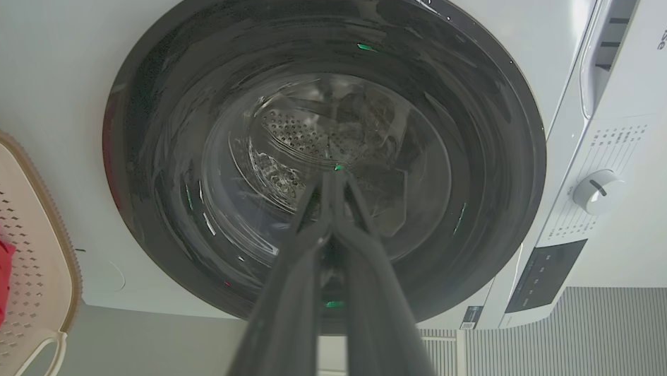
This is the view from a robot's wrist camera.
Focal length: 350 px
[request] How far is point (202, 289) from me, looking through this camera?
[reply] 504 mm
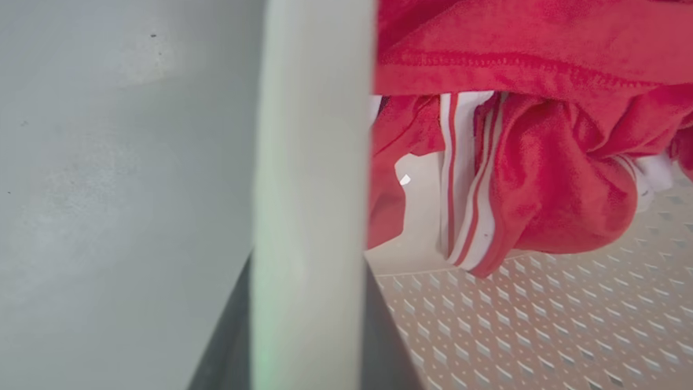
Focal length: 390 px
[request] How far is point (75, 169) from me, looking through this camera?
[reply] 203 mm
